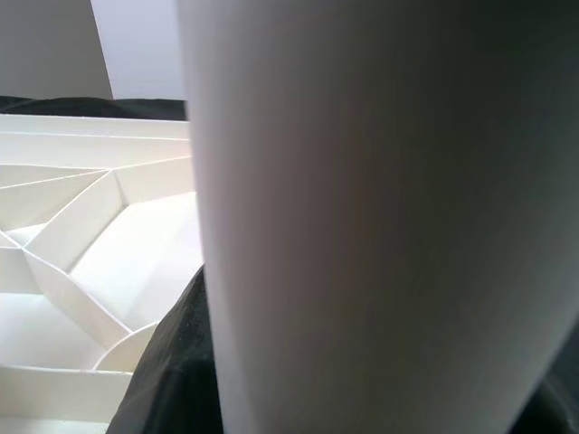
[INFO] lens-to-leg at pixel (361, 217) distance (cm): 5.0
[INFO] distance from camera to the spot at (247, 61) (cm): 4.9
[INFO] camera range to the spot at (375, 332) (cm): 5.6
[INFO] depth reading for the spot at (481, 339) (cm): 5.7
